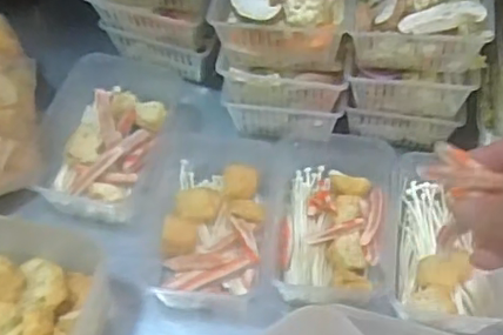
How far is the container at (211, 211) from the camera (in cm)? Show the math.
Edges: (202, 134), (202, 309)
Physical size ≈ 16.2 cm
Size in pixels = 309 - 134 = 175 px
Focal length ≈ 690 px
Distance = focal length · physical size / size in pixels = 690 · 16.2 / 175 = 63.9 cm
